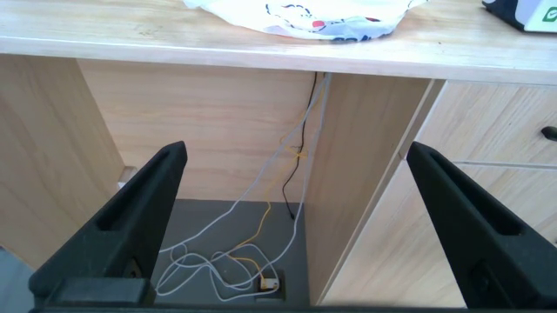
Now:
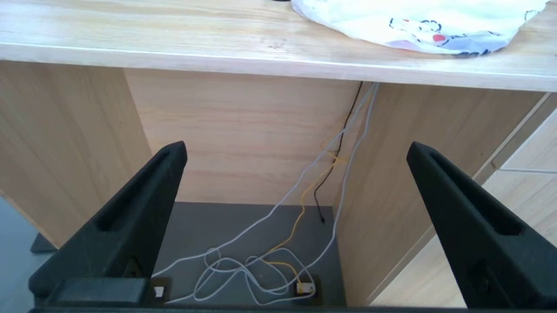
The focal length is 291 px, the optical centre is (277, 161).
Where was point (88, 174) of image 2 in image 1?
[31, 167]
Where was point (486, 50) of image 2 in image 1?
[366, 37]
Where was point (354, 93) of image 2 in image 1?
[310, 85]
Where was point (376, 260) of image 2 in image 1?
[327, 254]
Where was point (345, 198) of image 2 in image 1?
[310, 194]
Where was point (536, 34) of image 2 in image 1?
[434, 22]
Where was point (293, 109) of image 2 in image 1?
[251, 104]
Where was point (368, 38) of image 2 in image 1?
[248, 25]
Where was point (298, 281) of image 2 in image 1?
[261, 276]
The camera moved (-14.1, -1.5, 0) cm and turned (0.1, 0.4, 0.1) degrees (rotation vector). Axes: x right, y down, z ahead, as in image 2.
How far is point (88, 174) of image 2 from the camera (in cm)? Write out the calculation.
In image 1: (31, 167)
Lens distortion: small
Corrected for the turn = (31, 167) rotated by (-0.1, -0.4, -0.1) degrees = (27, 168)
Parallax in x = 27 - 88 = -61 px
Pixels from centre = 27 - 277 = -250 px
Depth = (focal length * move right - pixels from centre * move ahead) / parallax = (291 * (-14.1) - (-250) * 0) / (-61) = (-4103.1 - 0) / (-61) = -4103.1 / (-61) = 67.3 cm
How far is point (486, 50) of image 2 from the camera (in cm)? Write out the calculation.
In image 1: (366, 37)
Lens distortion: small
Corrected for the turn = (366, 37) rotated by (-0.1, -0.4, -0.1) degrees = (364, 38)
Parallax in x = 364 - 486 = -122 px
Pixels from centre = 364 - 277 = 87 px
Depth = (focal length * move right - pixels from centre * move ahead) / parallax = (291 * (-14.1) - 87 * 0) / (-122) = (-4103.1 - 0) / (-122) = -4103.1 / (-122) = 33.6 cm
